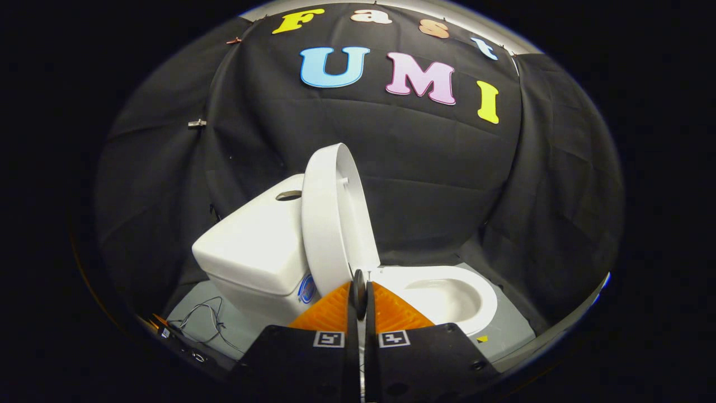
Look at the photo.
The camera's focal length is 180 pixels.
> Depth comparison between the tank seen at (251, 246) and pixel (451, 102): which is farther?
Pixel (451, 102).
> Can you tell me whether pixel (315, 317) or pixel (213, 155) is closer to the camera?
Pixel (315, 317).
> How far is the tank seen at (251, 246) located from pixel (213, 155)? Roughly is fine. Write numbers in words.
Eighty-nine centimetres.
